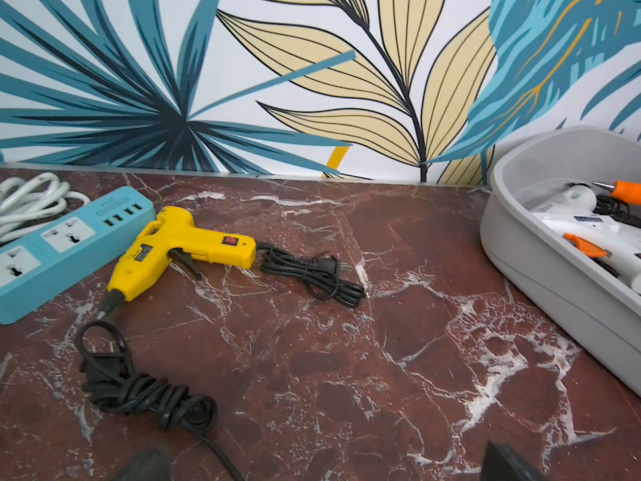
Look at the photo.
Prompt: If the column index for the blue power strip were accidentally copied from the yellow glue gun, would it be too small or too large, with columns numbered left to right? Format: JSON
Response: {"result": "too large"}

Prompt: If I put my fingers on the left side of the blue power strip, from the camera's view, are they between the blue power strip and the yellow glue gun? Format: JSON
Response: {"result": "no"}

